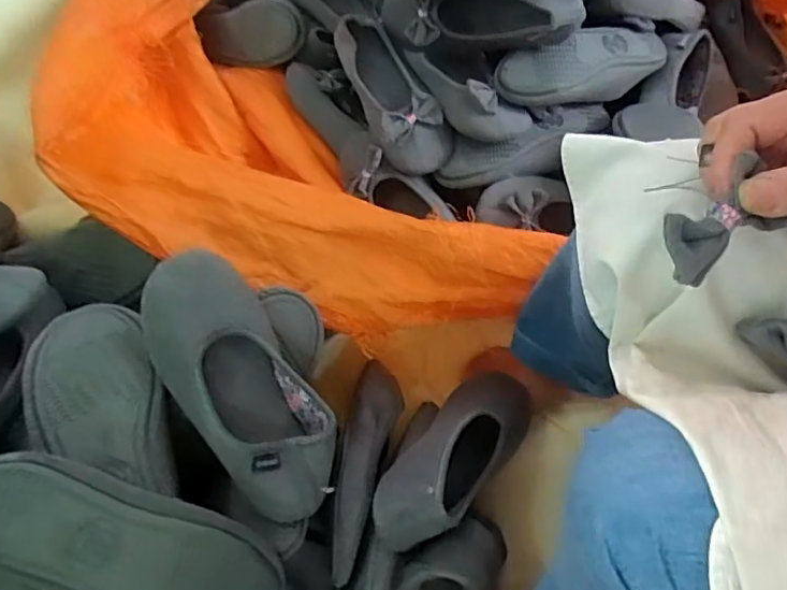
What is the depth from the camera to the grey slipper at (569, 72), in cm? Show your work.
Opposite edges: (494, 72), (665, 61)
Physical span across the line of sight ≈ 21.7 cm
Apparent span = sqrt((665 - 494)^2 + (72 - 61)^2) = 171 px
Focal length ≈ 600 px
Depth = focal length * physical span / apparent span = 600 * 21.7 / 171 = 76.1 cm
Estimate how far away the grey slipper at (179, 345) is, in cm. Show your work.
Opposite edges: (156, 267), (324, 499)
Physical span across the line of sight ≈ 24.3 cm
Apparent span = sqrt((324 - 156)^2 + (499 - 267)^2) = 286 px
Depth = focal length * physical span / apparent span = 600 * 24.3 / 286 = 51.0 cm
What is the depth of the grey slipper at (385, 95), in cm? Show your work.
Opposite edges: (340, 20), (438, 169)
Physical span across the line of sight ≈ 23.0 cm
Apparent span = sqrt((438 - 340)^2 + (169 - 20)^2) = 178 px
Depth = focal length * physical span / apparent span = 600 * 23.0 / 178 = 77.5 cm
